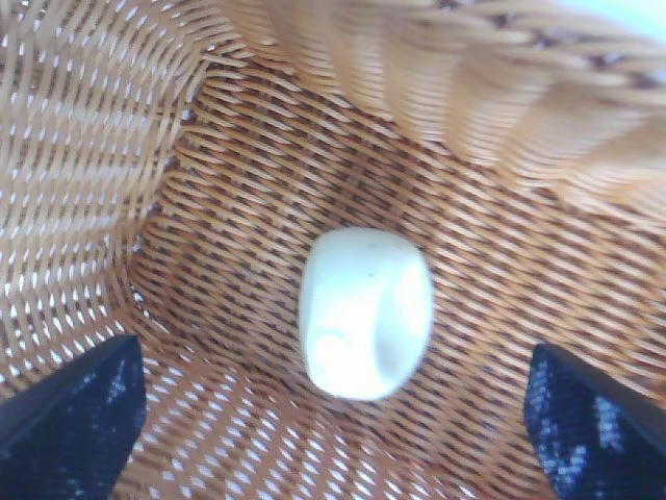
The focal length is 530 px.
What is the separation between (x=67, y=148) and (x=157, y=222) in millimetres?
52

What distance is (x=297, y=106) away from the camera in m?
0.208

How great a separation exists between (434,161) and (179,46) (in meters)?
0.105

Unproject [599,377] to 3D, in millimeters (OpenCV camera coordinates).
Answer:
(49, 25, 100)

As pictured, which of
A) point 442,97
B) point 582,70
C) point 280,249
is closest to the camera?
point 582,70

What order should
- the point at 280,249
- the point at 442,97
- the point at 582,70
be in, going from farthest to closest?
the point at 280,249
the point at 442,97
the point at 582,70

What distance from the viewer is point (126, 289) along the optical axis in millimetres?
230

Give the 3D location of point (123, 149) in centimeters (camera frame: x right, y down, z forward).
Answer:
(-8.3, -3.6, 20.1)

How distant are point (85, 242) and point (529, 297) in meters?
0.174

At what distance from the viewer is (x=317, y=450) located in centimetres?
21.0

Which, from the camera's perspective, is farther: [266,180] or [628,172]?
[266,180]

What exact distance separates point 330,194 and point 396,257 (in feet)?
0.133

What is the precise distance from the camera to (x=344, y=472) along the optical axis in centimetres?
20.6

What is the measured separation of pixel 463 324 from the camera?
0.212 metres

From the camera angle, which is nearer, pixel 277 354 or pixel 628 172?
pixel 628 172

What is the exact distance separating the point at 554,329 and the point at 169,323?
0.525 ft

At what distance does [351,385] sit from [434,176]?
0.085 m

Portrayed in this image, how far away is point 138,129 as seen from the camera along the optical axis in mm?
202

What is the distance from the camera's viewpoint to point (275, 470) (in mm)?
196

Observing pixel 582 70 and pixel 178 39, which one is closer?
pixel 582 70

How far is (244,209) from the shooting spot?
216 mm

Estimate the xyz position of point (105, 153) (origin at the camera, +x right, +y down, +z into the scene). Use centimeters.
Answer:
(-8.7, -3.4, 19.5)

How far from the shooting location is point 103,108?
0.608ft
